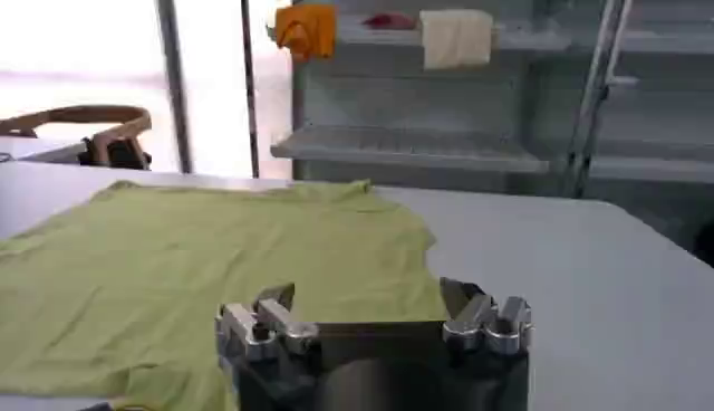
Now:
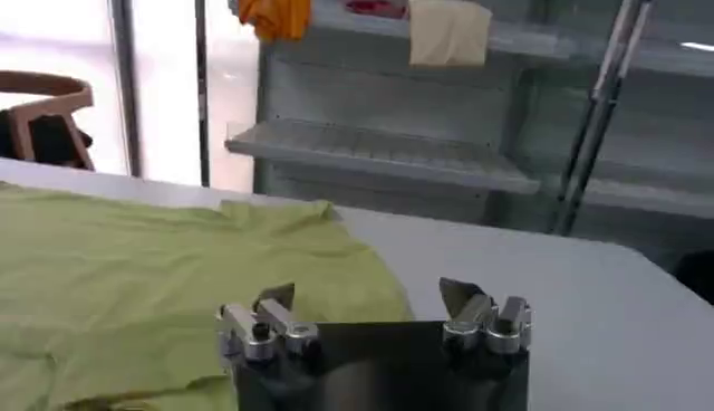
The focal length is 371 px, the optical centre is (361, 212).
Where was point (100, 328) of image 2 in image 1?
[237, 254]
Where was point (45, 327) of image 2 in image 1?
[206, 253]
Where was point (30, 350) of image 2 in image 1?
[204, 262]
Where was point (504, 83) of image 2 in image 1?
[514, 76]
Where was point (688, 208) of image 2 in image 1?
[693, 176]
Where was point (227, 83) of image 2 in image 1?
[269, 99]
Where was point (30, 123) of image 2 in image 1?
[107, 147]
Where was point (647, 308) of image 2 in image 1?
[607, 237]
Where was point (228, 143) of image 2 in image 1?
[272, 148]
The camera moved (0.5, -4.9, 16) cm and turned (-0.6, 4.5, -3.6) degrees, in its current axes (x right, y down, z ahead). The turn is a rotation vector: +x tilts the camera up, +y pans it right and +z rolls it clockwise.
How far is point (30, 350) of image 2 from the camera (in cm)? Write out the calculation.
Match in image 1: (204, 262)
Lens distortion: small
Without the rotation = (204, 262) rotated by (0.6, -4.5, 3.6) degrees = (166, 249)
Parallax in x = 166 − 30 = 136 px
Pixels from centre = 166 − 361 = -195 px
Depth = (focal length × move right − pixels from centre × move ahead) / parallax = (371 × 0.5 − (-195) × 16) / 136 = (185.5 − (-3120)) / 136 = 3305.5 / 136 = 24.3 cm
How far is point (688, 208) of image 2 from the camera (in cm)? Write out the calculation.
Match in image 1: (693, 176)
Lens distortion: small
Without the rotation = (693, 176) rotated by (0.6, -4.5, 3.6) degrees = (646, 193)
Parallax in x = 646 − 688 = -42 px
Pixels from centre = 646 − 361 = 285 px
Depth = (focal length × move right − pixels from centre × move ahead) / parallax = (371 × 0.5 − 285 × 16) / (-42) = (185.5 − 4560) / (-42) = -4374.5 / (-42) = 104.2 cm
